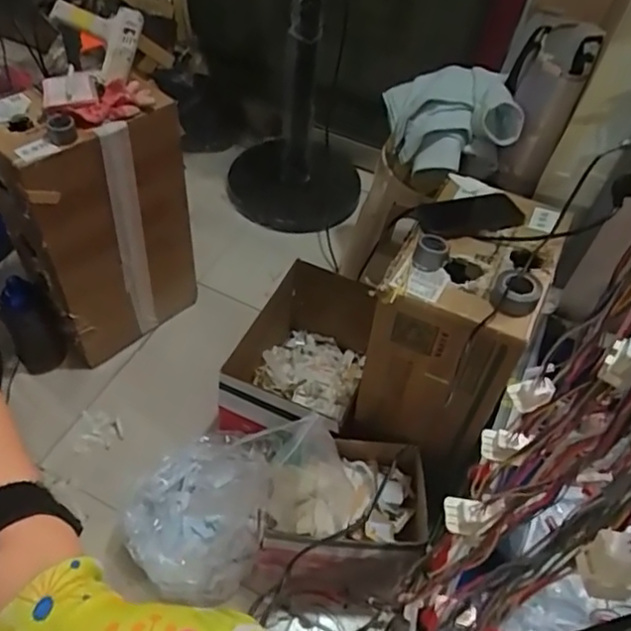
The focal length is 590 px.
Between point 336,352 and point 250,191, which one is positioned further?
point 250,191

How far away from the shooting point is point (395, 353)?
95.7 cm

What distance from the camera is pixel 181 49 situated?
1.76 m

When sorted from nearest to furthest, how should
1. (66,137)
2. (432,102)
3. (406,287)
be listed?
1. (406,287)
2. (66,137)
3. (432,102)

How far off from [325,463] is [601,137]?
72.5 cm

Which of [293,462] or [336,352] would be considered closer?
[293,462]

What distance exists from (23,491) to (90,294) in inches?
39.67

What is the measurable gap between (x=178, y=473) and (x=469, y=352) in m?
0.59

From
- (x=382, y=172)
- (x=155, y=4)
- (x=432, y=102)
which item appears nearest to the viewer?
(x=432, y=102)

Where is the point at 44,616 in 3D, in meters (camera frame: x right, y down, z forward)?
(-0.100, 0.111, 0.217)

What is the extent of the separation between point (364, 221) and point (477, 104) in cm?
36.9

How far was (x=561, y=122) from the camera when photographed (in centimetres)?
121.0

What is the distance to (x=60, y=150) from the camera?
3.235 feet

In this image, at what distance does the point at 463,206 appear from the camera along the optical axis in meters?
1.02

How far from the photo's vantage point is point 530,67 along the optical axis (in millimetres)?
1180

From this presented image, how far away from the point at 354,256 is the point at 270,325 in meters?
0.30

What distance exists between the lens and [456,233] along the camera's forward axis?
0.97 meters

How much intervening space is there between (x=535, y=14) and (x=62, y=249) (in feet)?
4.95

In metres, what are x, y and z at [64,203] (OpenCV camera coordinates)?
(-0.450, -0.201, 1.043)

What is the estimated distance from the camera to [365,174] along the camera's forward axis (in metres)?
2.11

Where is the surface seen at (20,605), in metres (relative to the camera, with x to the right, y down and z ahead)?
(-0.110, 0.108, 0.218)

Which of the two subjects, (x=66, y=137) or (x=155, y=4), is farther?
(x=155, y=4)

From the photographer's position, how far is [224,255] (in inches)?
68.55
